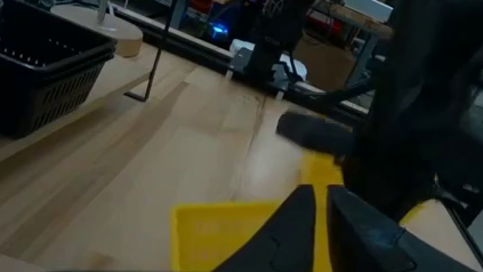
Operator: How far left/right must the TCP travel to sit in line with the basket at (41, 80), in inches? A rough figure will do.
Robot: left by 7 inches
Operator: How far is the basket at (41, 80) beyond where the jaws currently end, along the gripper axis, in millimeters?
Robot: roughly 149 millimeters
